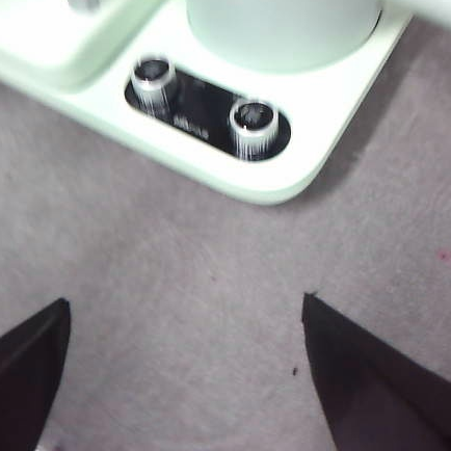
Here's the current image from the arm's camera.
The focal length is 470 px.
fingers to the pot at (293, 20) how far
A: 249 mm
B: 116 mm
A
